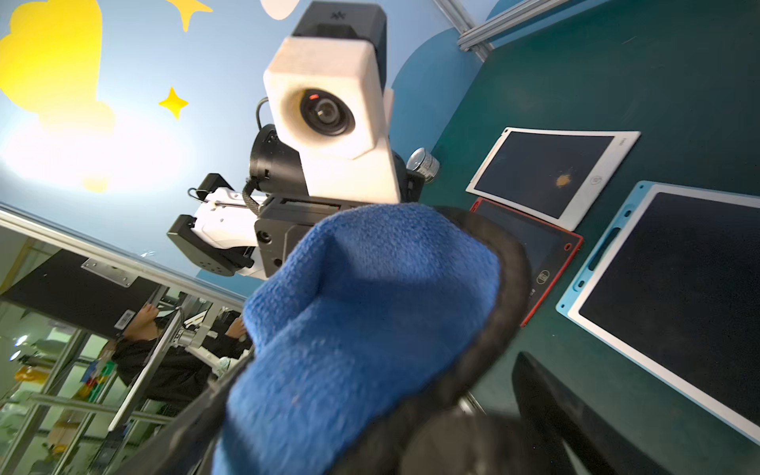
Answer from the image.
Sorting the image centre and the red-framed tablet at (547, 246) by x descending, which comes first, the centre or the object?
the object
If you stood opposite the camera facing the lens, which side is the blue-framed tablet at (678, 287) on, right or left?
left
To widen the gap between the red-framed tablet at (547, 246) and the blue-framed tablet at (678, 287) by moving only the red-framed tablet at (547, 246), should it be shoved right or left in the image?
left
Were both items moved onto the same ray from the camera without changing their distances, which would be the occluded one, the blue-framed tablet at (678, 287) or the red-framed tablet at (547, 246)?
the red-framed tablet
